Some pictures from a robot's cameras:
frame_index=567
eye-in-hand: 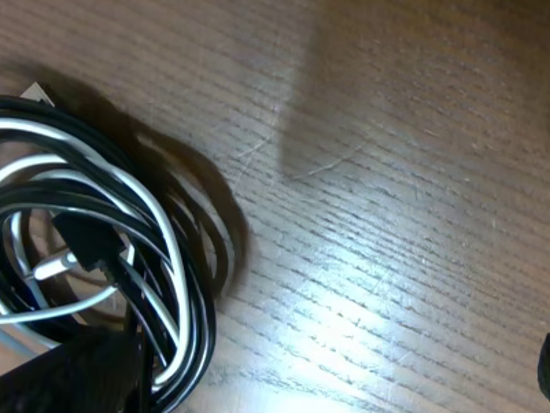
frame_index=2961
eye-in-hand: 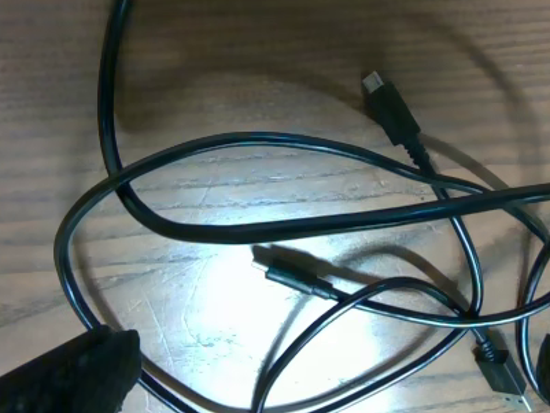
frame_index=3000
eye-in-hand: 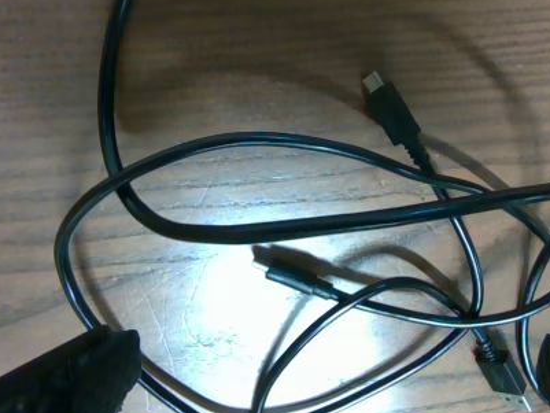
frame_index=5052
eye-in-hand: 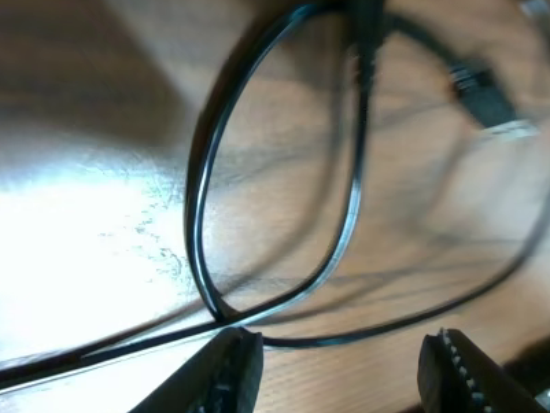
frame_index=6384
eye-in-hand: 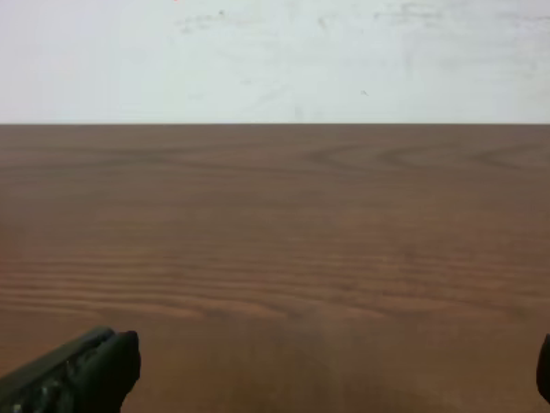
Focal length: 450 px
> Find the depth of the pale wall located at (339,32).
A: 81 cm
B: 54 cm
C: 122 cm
B: 54 cm
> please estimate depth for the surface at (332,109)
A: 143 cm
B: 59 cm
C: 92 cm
B: 59 cm
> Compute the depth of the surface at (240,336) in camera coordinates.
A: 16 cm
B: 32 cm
B: 32 cm
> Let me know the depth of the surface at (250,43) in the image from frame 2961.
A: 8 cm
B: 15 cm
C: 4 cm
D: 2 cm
B: 15 cm
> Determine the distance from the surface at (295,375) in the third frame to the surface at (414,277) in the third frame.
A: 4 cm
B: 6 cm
B: 6 cm
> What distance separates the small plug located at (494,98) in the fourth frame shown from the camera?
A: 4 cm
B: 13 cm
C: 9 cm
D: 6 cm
B: 13 cm
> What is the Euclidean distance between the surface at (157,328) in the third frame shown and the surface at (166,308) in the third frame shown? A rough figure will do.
1 cm.
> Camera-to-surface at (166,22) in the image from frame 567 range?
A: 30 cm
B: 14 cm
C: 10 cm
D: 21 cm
B: 14 cm
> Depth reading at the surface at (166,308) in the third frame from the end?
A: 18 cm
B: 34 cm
A: 18 cm
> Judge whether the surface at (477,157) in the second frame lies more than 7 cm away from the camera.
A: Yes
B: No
A: Yes
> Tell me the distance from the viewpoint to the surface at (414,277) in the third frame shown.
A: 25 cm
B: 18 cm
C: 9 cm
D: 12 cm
B: 18 cm
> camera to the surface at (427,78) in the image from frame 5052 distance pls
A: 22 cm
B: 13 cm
B: 13 cm
